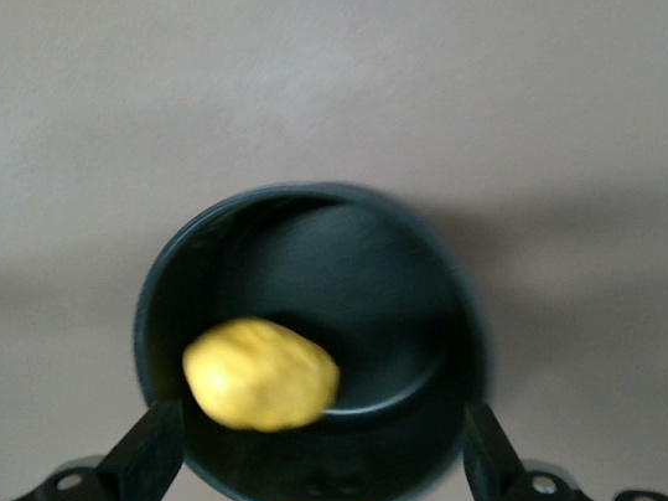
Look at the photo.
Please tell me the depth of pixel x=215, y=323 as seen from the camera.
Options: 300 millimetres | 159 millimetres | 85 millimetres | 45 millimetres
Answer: 300 millimetres
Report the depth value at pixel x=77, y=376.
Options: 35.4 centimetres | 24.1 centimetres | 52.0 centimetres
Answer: 35.4 centimetres
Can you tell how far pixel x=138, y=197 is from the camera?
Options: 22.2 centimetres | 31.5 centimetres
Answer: 31.5 centimetres
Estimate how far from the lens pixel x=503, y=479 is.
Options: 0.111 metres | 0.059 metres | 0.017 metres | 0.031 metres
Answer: 0.111 metres
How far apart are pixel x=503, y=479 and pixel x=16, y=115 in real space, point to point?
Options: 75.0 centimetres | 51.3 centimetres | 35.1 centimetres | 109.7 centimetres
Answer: 35.1 centimetres
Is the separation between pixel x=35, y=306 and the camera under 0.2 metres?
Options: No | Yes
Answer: No
